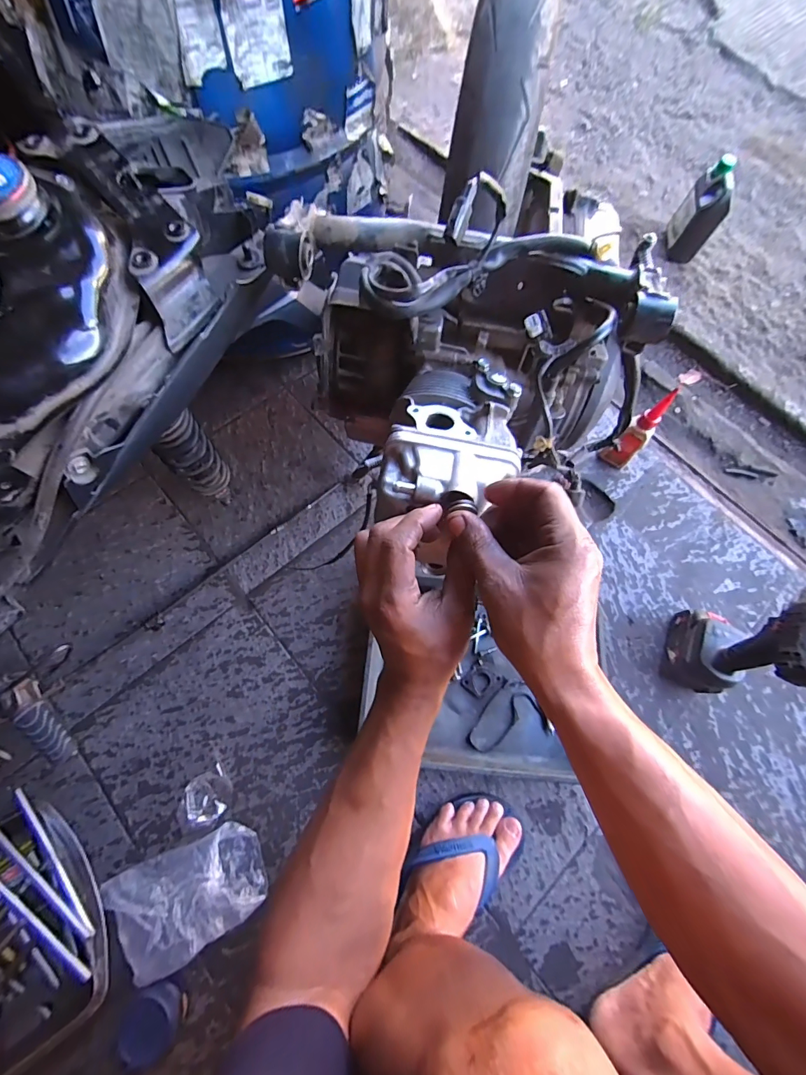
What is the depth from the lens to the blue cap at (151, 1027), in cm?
48.0
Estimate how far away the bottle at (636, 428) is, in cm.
73.1
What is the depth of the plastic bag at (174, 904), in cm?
52.2
